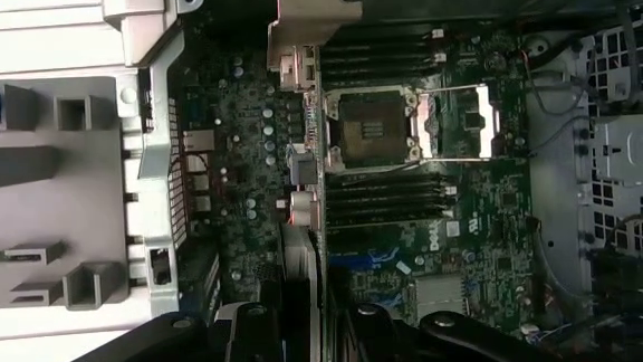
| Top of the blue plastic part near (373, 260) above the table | 0.026 m |
